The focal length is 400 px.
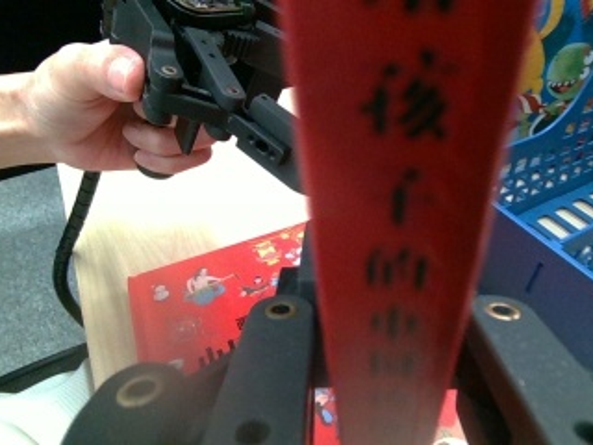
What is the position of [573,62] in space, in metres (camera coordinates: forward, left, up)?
(0.329, -0.241, 0.140)

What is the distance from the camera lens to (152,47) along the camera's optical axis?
15.2 centimetres

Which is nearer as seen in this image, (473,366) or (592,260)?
(473,366)

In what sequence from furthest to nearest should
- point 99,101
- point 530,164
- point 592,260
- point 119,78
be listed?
point 530,164, point 592,260, point 99,101, point 119,78

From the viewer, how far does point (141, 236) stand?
1.181 feet

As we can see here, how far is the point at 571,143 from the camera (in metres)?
0.307

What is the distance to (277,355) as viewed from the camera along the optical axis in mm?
62

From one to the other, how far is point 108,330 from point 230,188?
17.0cm

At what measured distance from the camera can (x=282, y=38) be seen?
0.654ft

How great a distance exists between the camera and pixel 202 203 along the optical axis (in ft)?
1.277

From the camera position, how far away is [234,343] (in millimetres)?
252

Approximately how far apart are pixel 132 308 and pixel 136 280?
0.023 m

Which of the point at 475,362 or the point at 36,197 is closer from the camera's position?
the point at 475,362

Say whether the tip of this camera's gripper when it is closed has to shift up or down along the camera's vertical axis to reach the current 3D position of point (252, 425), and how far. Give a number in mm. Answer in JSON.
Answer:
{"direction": "down", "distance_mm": 19}

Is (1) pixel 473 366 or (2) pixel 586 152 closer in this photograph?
(1) pixel 473 366

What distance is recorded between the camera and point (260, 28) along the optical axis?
197 mm

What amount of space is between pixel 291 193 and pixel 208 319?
16.1cm

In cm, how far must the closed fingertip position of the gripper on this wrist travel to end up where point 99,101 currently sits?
16.7

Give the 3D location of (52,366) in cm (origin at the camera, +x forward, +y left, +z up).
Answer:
(43.2, 24.7, -14.7)

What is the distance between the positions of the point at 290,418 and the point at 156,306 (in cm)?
25.2

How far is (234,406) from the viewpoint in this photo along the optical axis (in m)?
0.052

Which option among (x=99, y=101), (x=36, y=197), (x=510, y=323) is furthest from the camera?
(x=36, y=197)

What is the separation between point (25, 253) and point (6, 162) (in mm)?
1257

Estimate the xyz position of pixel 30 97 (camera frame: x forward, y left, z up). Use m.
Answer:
(0.217, 0.135, 0.064)

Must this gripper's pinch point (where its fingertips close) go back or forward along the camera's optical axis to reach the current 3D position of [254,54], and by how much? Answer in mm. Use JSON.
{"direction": "forward", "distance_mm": 91}

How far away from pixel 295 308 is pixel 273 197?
0.317 m

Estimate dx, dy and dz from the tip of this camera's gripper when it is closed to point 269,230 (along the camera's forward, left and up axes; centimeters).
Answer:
(24.2, 4.1, -0.1)
